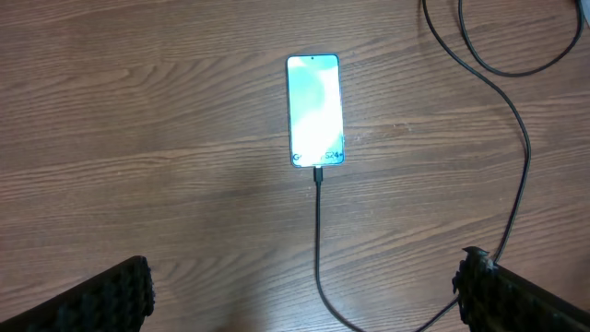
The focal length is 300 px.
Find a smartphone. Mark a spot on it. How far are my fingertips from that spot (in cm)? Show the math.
Where the fingertips would meet: pixel (292, 272), depth ~ 9.5 cm
Smartphone: pixel (314, 95), depth ~ 42.5 cm
Forward = object depth - fingertip depth = 42.5 - 9.5 = 33.0 cm
Right of the fingertips ~ 2.8 cm
Down from the fingertips ~ -13.5 cm
Straight-line distance = sqrt(forward**2 + right**2 + down**2) = sqrt(33.0**2 + 2.8**2 + (-13.5)**2) = 35.8 cm
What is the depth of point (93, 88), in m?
0.42
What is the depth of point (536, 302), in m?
0.07
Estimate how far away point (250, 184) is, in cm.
43.1
